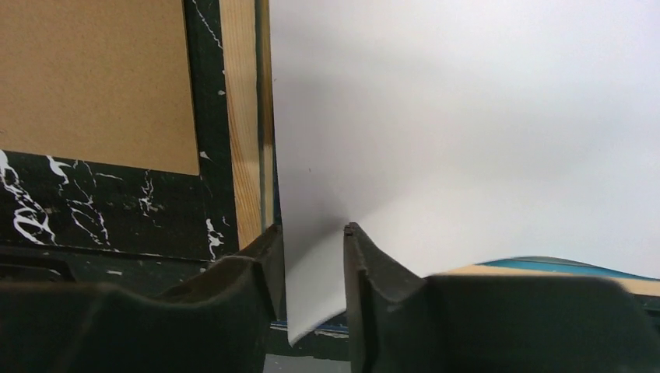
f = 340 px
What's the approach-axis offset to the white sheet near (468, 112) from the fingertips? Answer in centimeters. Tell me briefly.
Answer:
5.9 cm.
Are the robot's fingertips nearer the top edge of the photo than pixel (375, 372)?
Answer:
Yes.
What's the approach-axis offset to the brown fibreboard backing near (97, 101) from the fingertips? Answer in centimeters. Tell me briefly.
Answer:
7.2 cm.
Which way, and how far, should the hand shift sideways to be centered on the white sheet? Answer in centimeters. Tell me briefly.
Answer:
8.0 cm to the right.
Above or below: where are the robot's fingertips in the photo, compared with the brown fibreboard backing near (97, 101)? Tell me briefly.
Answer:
The robot's fingertips appear below the brown fibreboard backing near (97, 101) in the photo.
